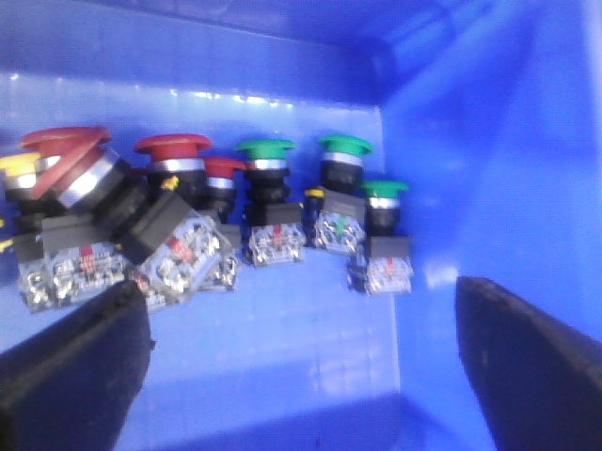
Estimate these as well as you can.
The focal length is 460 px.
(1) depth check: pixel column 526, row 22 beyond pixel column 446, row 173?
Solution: Nope.
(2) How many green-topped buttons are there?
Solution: There are three green-topped buttons.
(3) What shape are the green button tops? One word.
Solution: Round
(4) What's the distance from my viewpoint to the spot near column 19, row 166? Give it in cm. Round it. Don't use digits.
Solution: Twenty-two centimetres.
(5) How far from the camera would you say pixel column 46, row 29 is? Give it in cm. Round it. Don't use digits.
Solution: Twenty-five centimetres.
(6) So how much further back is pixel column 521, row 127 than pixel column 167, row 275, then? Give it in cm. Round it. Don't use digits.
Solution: Five centimetres.
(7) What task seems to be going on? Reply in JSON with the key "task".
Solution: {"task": "picking push buttons from a bin"}
